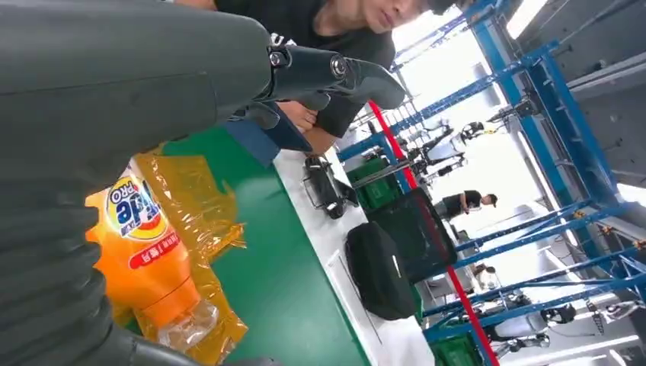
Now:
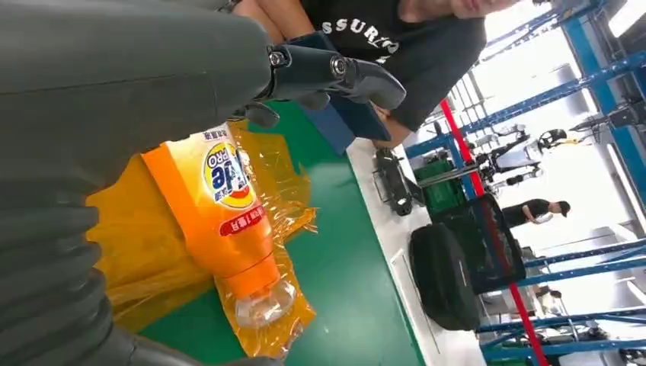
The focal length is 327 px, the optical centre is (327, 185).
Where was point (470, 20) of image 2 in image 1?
[382, 34]
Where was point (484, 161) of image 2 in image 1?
[416, 155]
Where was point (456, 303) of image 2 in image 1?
[392, 295]
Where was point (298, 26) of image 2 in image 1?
hidden
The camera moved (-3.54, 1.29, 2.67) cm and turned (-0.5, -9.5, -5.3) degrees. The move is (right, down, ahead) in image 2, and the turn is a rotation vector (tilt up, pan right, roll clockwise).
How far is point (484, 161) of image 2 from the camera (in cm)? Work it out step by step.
Match in image 1: (416, 155)
Lens distortion: small
Without the rotation = (416, 155) rotated by (0.5, 9.5, 5.3) degrees = (480, 162)
Parallax in x = 480 - 484 = -4 px, too small to triangulate
Depth ≈ 350.4 cm
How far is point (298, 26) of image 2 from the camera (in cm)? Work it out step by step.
Match in image 1: hidden, so can't triangulate
Depth ≈ 74.4 cm
